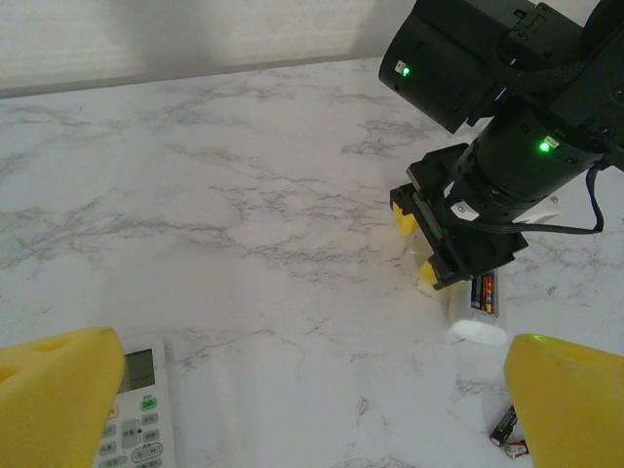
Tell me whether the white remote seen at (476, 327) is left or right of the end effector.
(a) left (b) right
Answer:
b
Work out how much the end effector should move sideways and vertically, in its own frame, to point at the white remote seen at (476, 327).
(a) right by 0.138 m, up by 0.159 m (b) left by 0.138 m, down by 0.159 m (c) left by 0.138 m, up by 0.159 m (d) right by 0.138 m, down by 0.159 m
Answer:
d
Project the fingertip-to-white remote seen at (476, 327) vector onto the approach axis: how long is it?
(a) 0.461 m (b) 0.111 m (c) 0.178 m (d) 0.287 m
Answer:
c
